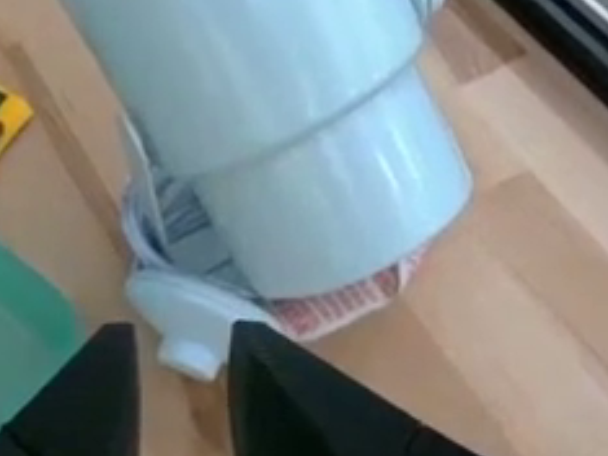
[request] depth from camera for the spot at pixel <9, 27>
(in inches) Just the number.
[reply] 17.9
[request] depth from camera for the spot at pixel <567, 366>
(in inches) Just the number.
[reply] 14.7
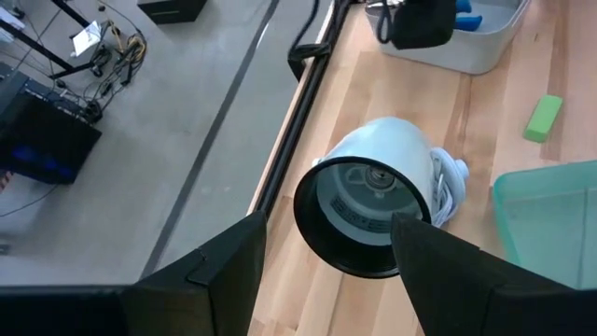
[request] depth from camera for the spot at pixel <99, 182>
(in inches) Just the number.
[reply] 82.0
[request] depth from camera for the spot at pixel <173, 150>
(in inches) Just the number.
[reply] 74.9
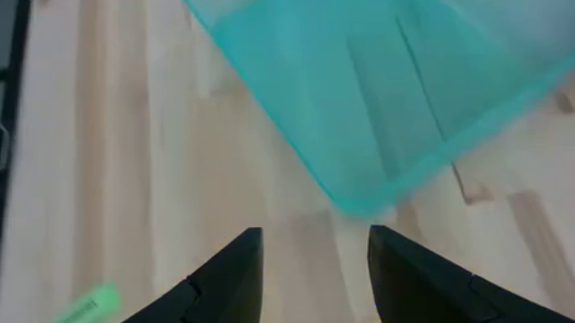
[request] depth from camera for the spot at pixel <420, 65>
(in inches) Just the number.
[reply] 12.1
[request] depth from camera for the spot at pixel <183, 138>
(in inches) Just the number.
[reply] 13.0
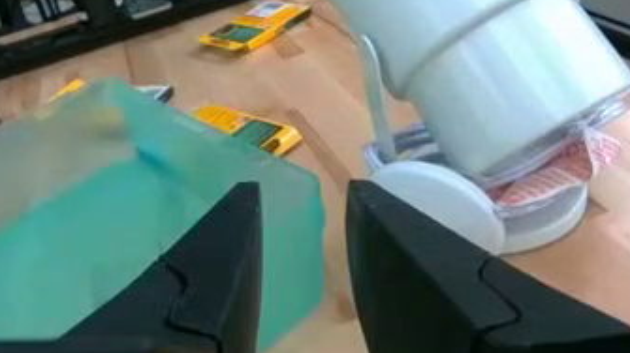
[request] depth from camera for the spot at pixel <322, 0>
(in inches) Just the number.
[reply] 27.3
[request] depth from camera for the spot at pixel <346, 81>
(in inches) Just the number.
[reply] 20.4
